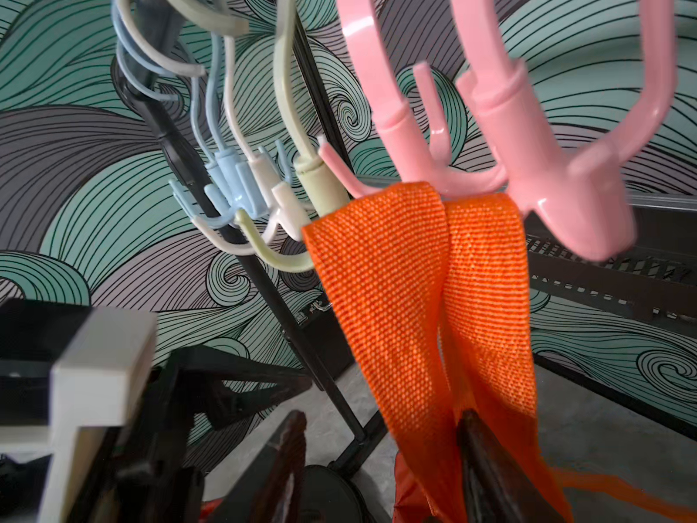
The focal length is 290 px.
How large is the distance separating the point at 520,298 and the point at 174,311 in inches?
29.60

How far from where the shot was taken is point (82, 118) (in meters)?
0.533

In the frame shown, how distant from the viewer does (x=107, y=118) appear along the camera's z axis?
0.550m

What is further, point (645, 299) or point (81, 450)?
point (645, 299)

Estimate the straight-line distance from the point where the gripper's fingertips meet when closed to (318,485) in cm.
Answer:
60.2

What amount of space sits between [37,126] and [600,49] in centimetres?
81.0

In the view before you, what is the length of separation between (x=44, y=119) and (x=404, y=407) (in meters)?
0.698

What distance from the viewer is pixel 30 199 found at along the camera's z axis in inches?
20.53

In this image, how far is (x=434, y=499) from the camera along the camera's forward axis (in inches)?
3.42

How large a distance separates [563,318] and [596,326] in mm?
55

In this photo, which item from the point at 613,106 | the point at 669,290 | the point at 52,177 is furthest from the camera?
the point at 52,177

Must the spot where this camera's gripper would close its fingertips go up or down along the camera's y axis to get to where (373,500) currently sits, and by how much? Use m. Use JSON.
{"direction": "down", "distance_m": 0.378}

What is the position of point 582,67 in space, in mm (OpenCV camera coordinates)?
(297, -229, 341)

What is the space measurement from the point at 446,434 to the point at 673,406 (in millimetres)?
705

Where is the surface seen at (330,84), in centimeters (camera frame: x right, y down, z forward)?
(-3.9, -40.4, 72.1)

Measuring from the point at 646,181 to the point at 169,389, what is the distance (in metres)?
0.547

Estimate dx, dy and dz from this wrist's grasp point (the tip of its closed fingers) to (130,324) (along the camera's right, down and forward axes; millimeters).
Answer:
(-90, -28, 23)

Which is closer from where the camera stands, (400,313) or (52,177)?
(400,313)

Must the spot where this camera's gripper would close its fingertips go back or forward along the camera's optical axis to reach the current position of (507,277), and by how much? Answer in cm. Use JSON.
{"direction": "back", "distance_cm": 1.9}

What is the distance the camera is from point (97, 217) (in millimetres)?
572

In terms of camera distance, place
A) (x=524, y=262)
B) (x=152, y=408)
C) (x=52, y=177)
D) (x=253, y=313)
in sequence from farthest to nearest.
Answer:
(x=253, y=313), (x=52, y=177), (x=152, y=408), (x=524, y=262)

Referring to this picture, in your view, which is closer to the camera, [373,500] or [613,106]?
[613,106]

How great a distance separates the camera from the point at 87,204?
1.835 ft

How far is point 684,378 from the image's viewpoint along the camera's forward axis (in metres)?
0.437

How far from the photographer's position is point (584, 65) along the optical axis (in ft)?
1.112

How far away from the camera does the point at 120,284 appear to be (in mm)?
620

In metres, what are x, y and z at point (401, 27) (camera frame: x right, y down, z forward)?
(0.095, -0.382, 0.501)
